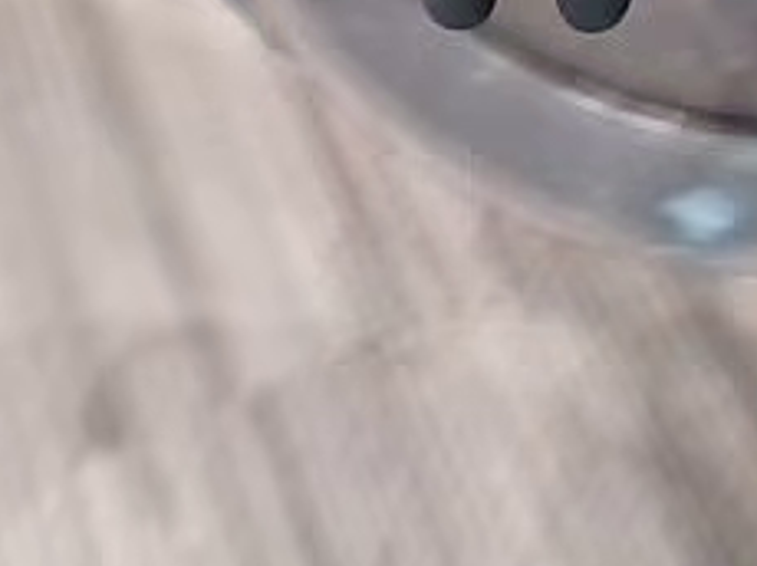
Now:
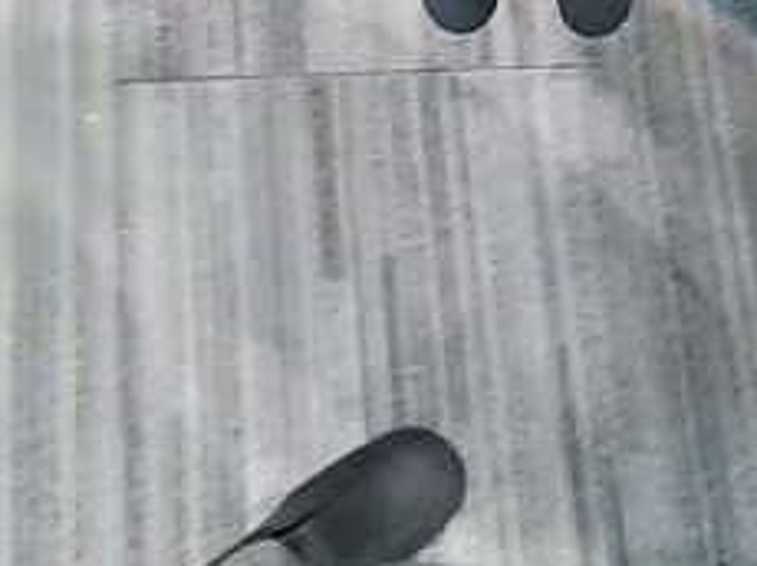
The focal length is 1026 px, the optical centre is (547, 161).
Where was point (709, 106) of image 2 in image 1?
[657, 284]
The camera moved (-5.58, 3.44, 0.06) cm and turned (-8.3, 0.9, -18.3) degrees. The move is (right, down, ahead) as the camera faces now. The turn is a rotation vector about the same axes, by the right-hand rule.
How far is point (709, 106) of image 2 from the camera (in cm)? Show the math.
Same point in image 1: (657, 284)
Lens distortion: small
Without the rotation = (657, 284) rotated by (8.3, -0.9, 18.3) degrees = (620, 163)
Disparity in x = 620 - 709 = -89 px
Pixels from centre = 620 - 547 = 73 px
Depth = (focal length × move right - pixels from centre × move ahead) / disparity = (1026 × (-5.58) - 73 × 0.06) / (-89) = (-5725.08 - 4.38) / (-89) = -5729.46 / (-89) = 64.4 cm
